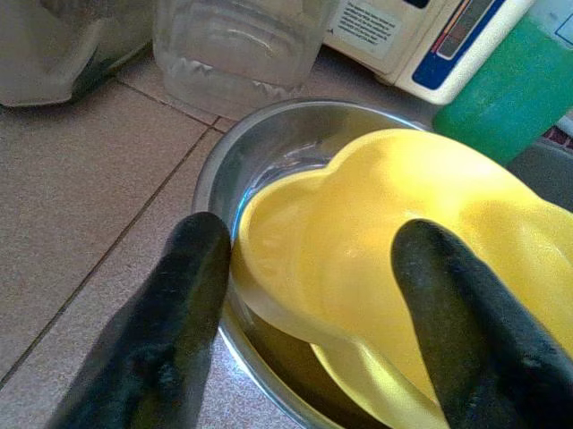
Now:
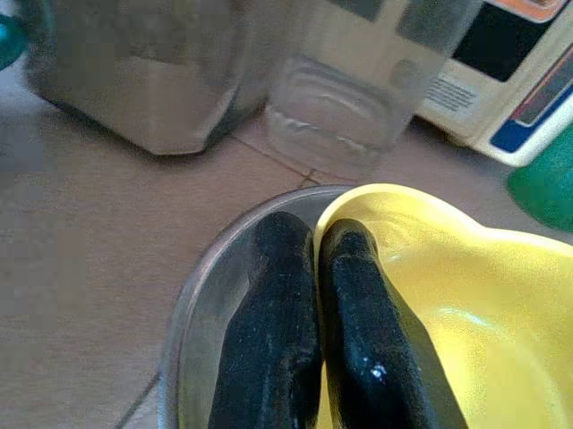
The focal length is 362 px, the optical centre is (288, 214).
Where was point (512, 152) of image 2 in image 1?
[435, 89]
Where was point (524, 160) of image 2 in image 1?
[447, 97]
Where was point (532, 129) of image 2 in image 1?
[453, 62]
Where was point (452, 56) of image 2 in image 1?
out of view
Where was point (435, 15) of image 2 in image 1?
out of view
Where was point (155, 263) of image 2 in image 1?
[13, 237]
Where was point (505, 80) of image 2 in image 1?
[422, 7]
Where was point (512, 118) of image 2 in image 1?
[433, 50]
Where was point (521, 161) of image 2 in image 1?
[445, 98]
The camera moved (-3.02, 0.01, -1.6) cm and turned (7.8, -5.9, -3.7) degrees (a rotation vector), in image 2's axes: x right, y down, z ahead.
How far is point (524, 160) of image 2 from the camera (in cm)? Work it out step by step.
Match in image 1: (447, 97)
Lens distortion: small
With the camera's turn undone = (447, 97) rotated by (-7.8, 5.9, 3.7) degrees = (493, 157)
Shift in x = 493 - 524 = -31 px
Pixels from centre = 493 - 288 = 205 px
Depth = (focal length * move right - pixels from centre * move ahead) / shift = (362 * (-3.02) - 205 * (-1.6)) / (-31) = (-1093.24 - (-328)) / (-31) = -765.24 / (-31) = 24.7 cm
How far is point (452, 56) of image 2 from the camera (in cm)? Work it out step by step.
Match in image 1: out of view, so can't triangulate
Depth by eye ≈ 21.3 cm
